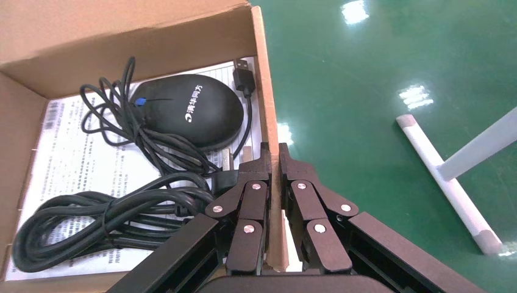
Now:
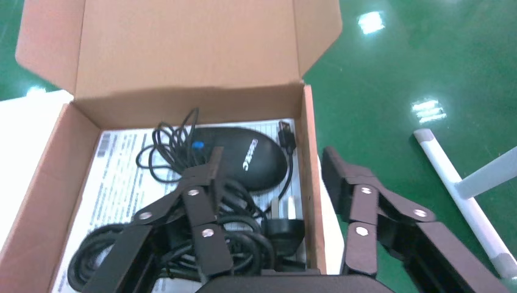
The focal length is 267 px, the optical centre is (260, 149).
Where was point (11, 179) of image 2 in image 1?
out of view
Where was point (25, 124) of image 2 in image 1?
out of view
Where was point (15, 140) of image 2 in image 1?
out of view
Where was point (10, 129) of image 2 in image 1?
out of view
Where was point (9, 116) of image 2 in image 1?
out of view
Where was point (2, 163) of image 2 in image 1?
out of view
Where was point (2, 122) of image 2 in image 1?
out of view
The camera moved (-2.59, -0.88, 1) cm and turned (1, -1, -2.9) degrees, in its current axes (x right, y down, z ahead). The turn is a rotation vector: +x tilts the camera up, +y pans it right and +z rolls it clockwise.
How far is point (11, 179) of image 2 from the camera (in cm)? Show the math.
In image 1: out of view, so can't triangulate
Depth by eye ≈ 29.4 cm
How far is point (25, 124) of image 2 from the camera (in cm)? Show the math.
In image 1: out of view, so can't triangulate
Depth by eye ≈ 32.6 cm
